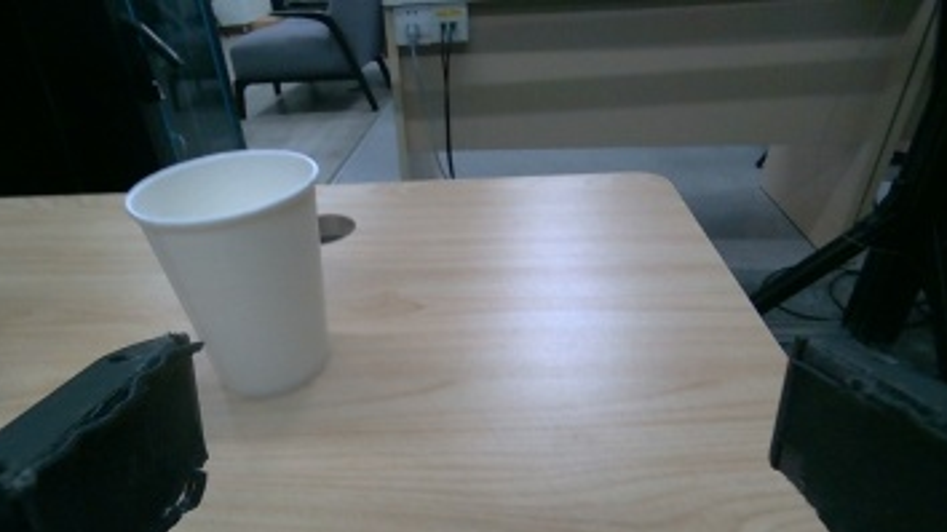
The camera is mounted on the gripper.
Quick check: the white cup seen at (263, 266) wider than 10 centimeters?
Nope.
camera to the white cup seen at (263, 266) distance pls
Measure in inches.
Depth: 8.7 inches.
